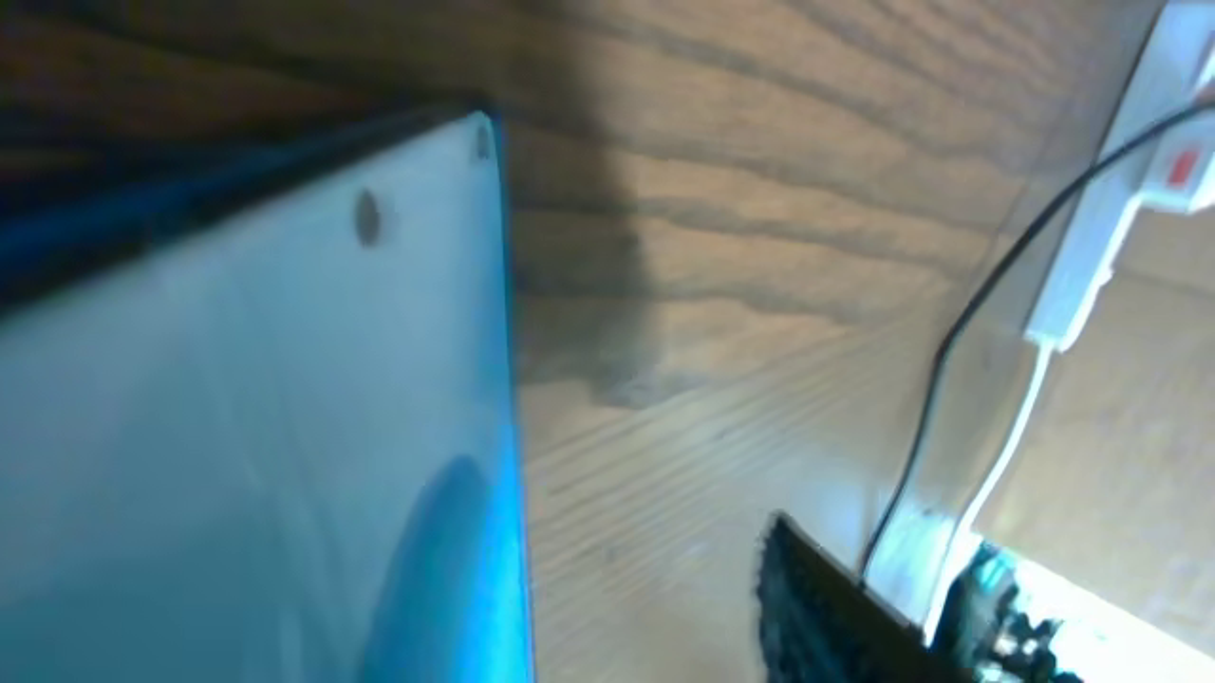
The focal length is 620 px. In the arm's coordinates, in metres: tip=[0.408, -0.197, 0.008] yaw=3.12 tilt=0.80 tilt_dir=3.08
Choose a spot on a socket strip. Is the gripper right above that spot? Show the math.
Socket strip: at (1162, 95)
Where the gripper would land: (531, 501)
Offset right in the image ≈ 0.427 m
Offset up in the image ≈ 0.039 m
Image right, in the arm's axes = (cos(yaw), sin(yaw)) = (cos(3.12), sin(3.12)) = (-1.000, 0.022)
Image up, in the arm's axes = (-sin(yaw), cos(yaw)) = (-0.022, -1.000)
Move = offset right · image right + offset up · image up = 0.427 · (-1.000, 0.022) + 0.039 · (-0.022, -1.000) = (-0.428, -0.030) m
Target = tip + move = (0.408, -0.197) + (-0.428, -0.030) = (-0.020, -0.227) m
Distance to move = √((-0.428)² + (-0.030)²) = 0.429 m
Lined up (within 0.02 m)? 0.429 ≥ 0.02, so no
